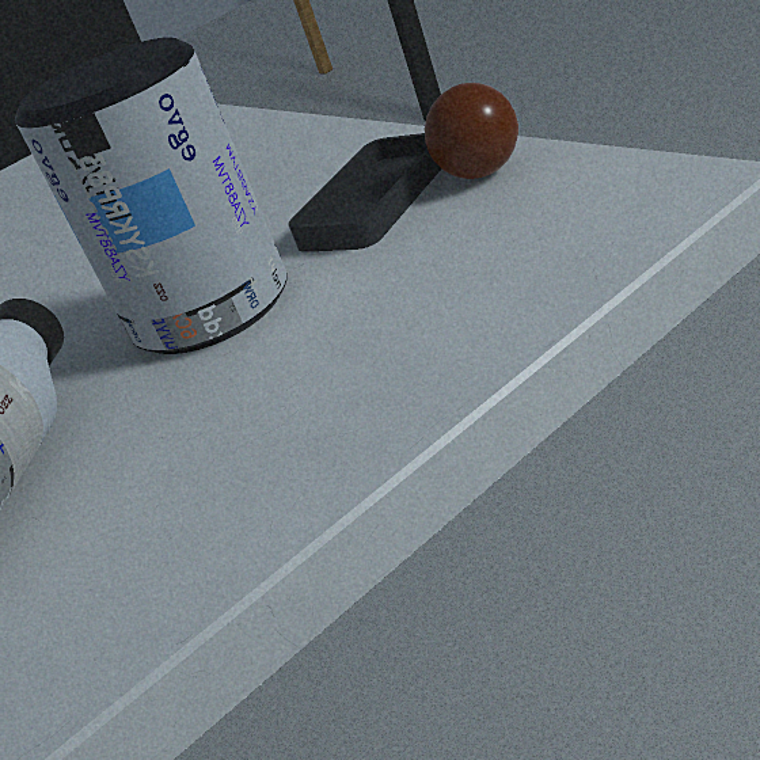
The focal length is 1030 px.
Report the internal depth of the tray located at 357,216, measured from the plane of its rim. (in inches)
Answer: 0.4 inches
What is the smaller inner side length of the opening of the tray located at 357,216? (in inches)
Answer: 1.6 inches
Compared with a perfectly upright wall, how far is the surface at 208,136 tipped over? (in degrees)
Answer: 0 deg
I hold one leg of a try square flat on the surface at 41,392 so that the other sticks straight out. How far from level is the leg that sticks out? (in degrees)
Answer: 4 deg
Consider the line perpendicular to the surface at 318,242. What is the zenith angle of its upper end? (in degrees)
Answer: 90 deg
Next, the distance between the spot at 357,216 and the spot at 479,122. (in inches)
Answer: 2.8 inches
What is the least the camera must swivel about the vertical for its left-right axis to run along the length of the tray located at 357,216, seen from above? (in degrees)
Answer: 62 deg
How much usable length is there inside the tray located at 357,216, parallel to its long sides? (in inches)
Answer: 3.4 inches
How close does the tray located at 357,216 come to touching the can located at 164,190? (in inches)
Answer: 0.6 inches
